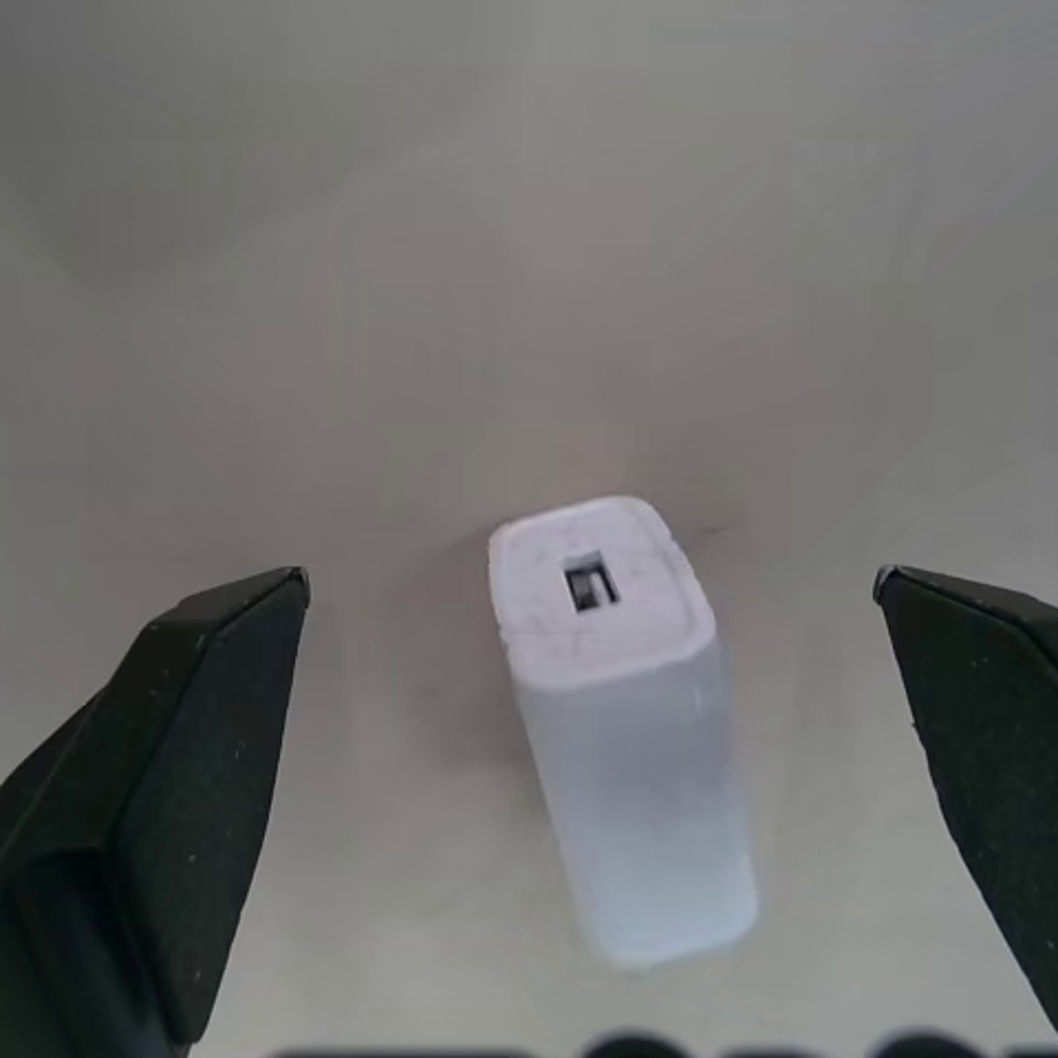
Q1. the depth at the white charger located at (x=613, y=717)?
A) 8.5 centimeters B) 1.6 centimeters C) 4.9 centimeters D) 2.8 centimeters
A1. A

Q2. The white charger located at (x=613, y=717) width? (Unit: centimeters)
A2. 2.0 centimeters

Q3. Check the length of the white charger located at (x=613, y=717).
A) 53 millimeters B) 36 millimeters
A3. A

